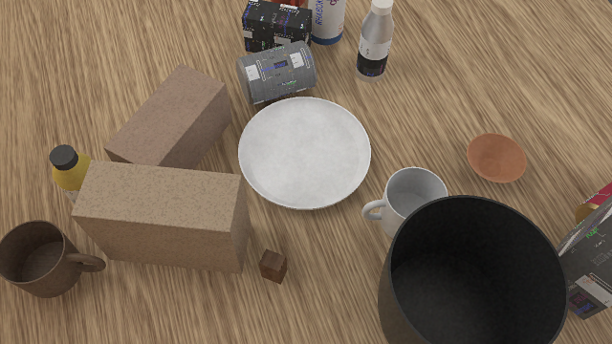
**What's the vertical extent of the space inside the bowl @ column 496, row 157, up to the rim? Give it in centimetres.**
2.9 cm

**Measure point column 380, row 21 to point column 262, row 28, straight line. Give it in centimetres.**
19.1 cm

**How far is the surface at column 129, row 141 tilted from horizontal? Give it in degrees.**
0 deg

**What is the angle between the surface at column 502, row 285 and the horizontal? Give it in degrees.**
81 deg

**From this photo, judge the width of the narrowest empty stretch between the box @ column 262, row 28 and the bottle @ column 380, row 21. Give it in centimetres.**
8.5 cm

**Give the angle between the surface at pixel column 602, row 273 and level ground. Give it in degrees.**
90 deg

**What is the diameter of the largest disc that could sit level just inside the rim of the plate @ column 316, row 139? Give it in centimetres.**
18.7 cm

